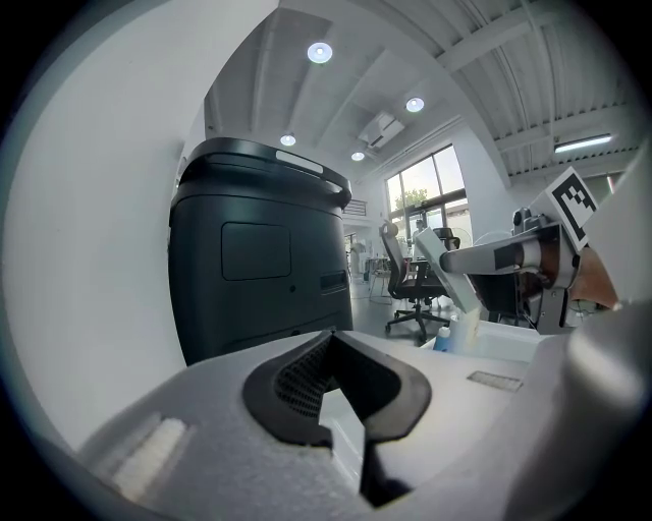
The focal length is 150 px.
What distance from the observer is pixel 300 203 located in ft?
1.30

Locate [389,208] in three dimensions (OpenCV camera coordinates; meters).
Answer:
(2.817, -2.296, 6.621)

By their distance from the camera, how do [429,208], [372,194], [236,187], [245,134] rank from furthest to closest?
1. [372,194]
2. [429,208]
3. [245,134]
4. [236,187]

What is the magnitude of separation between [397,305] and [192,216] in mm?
2606

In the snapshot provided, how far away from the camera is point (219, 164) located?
26.5 centimetres

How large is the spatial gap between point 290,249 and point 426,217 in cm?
638.4

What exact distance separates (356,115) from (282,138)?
2.53m

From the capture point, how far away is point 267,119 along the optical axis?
3.68 meters

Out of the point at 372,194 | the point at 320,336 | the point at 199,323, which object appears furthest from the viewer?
the point at 372,194

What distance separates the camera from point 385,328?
5.224 feet

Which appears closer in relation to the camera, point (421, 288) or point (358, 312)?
point (421, 288)

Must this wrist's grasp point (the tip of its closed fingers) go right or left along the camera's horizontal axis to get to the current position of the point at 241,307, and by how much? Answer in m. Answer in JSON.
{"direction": "left", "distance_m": 0.190}

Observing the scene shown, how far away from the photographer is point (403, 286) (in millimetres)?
1457

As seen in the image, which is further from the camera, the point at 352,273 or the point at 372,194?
the point at 372,194

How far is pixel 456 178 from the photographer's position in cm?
369.3

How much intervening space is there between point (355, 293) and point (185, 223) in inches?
133.34

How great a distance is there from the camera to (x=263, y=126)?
12.838 ft

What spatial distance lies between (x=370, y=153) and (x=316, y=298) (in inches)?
272.30

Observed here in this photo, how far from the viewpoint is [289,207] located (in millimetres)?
376

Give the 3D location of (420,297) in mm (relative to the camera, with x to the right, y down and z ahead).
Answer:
(901, 392, 1356)

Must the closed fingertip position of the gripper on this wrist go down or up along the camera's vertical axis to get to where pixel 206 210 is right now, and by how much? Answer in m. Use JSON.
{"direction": "up", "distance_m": 0.152}

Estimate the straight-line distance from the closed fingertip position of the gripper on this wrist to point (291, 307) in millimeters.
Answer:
279

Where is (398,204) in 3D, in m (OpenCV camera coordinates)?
(3.074, -2.357, 6.176)

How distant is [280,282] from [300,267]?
64 mm

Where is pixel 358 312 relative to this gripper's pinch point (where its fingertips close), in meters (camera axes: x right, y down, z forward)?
(0.450, 0.799, 2.164)

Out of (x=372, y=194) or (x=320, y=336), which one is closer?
(x=320, y=336)

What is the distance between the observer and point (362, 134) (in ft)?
15.15
